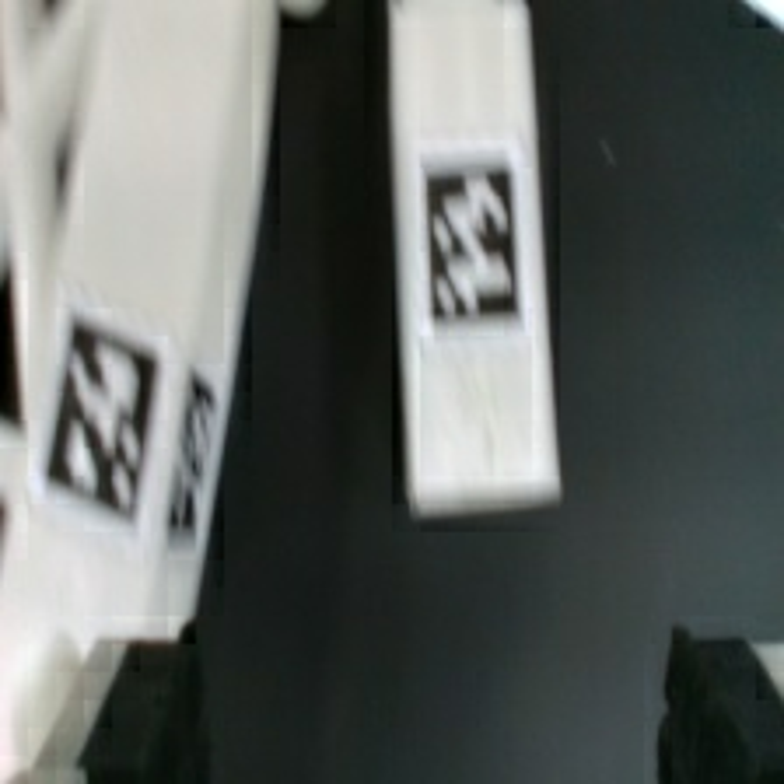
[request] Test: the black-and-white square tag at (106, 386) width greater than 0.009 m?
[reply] yes
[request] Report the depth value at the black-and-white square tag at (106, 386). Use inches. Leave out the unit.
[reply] 4.5
